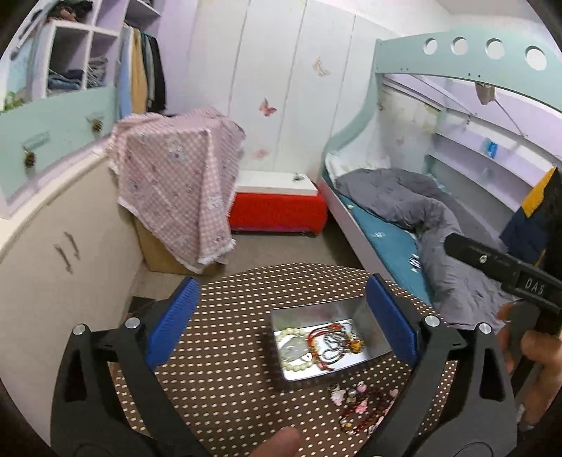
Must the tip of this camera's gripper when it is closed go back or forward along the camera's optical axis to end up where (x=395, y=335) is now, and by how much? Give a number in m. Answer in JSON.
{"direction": "back", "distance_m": 0.059}

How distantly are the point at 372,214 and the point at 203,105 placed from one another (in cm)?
134.2

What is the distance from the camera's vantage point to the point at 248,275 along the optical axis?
36.4cm

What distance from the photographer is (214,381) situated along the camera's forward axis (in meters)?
0.199

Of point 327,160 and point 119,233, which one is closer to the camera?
point 119,233

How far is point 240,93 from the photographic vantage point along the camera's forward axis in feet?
4.342

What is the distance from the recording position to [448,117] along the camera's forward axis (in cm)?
147.9

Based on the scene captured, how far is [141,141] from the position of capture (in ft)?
2.411

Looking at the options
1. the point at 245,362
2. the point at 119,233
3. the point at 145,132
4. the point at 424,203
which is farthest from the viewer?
the point at 424,203

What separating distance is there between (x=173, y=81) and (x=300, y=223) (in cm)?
136.1

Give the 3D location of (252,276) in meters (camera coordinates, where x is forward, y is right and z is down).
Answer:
(0.363, -0.051, 0.101)

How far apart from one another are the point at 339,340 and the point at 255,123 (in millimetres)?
1498

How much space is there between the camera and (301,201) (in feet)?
4.824

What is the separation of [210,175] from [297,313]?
2.359 ft

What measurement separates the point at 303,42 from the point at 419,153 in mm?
1462

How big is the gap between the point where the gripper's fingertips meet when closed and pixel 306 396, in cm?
20.0

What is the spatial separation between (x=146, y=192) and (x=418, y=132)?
2167mm

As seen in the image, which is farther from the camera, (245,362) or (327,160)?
(327,160)

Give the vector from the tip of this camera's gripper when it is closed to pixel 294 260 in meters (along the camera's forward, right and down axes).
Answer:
(1.315, 0.085, 0.252)

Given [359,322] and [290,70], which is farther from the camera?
[290,70]

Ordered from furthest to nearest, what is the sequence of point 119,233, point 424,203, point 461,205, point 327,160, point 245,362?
point 327,160 > point 461,205 > point 424,203 > point 119,233 > point 245,362

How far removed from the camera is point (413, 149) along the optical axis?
173.2 centimetres

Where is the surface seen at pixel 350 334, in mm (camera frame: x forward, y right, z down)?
(280, 101, 174)

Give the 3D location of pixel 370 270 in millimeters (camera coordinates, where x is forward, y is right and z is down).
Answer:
(1007, 443, 267)

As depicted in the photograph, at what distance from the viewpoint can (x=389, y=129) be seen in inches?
63.28

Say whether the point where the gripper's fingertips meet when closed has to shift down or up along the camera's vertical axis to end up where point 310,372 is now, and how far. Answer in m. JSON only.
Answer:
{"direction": "down", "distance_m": 0.164}

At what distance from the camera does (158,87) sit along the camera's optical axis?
3.270ft
